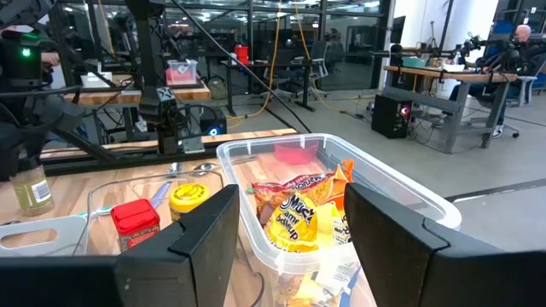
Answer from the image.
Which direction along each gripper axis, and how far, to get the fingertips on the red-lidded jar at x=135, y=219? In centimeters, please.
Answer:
left by 17.7 / down by 13.9 / forward by 19.2
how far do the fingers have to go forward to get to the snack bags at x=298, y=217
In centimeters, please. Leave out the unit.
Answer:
13.5
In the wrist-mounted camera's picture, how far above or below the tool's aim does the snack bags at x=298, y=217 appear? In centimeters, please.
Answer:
down by 9.6
